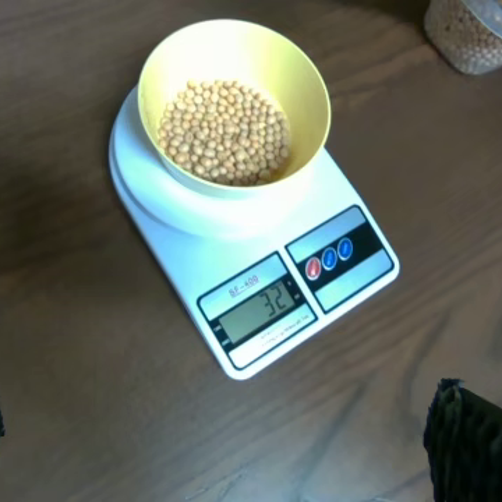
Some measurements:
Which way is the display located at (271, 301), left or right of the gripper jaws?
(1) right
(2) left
1
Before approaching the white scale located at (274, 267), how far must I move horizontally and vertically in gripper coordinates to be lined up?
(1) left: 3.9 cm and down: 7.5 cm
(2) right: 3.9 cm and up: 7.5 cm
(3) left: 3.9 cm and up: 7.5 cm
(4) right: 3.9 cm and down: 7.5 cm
4
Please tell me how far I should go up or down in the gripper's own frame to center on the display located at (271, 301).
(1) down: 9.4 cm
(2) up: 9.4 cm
1
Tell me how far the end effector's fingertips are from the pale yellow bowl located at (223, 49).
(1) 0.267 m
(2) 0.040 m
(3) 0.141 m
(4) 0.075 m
1
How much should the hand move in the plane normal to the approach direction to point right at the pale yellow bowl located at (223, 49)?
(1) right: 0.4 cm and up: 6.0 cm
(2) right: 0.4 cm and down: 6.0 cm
1
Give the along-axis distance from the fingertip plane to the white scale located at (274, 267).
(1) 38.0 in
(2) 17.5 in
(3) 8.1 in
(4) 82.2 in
3
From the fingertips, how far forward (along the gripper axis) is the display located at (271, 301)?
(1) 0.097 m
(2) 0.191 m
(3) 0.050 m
2
